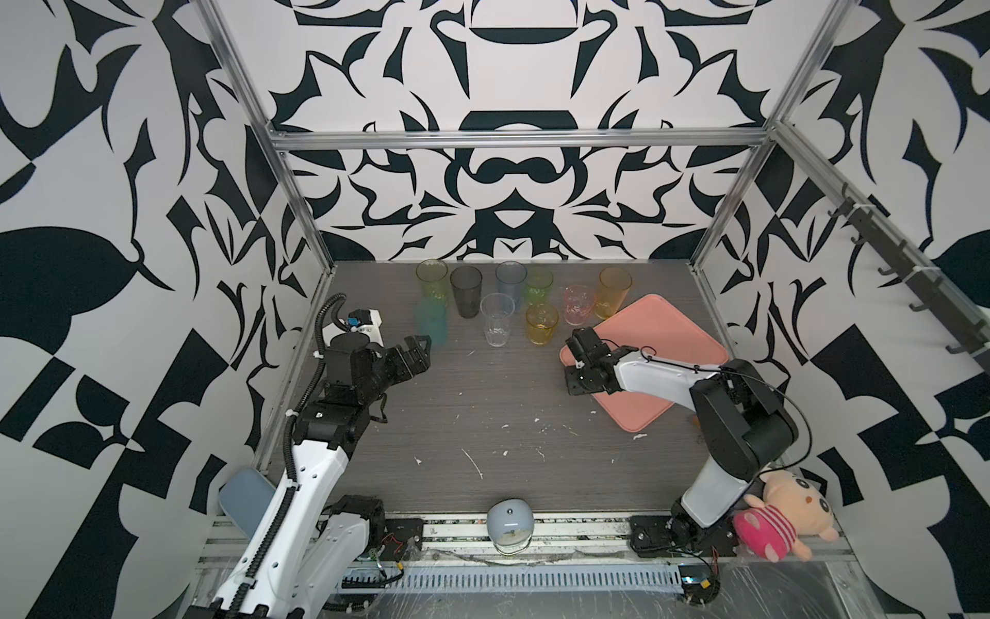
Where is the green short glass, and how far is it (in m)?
(538, 280), 1.074 m
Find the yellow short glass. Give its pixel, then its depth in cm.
(541, 319), 104.6 cm
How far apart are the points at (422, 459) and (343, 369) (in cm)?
39.3
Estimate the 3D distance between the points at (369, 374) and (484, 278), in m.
0.48
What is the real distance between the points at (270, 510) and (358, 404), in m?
0.16
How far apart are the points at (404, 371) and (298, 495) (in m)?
0.26
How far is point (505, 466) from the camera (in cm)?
85.4
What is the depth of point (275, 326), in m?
0.98
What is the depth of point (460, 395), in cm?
95.6
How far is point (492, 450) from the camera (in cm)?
86.7
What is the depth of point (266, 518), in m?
0.45
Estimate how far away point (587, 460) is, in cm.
85.4
